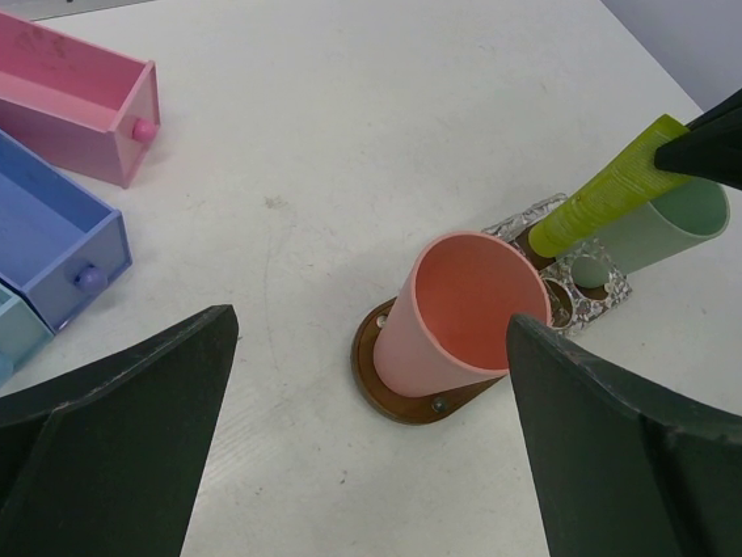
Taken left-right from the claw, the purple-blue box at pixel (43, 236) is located 0.253 metres to the left.
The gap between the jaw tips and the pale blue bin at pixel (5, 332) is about 0.267 metres.
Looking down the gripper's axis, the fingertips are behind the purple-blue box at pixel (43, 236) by 0.171 metres.
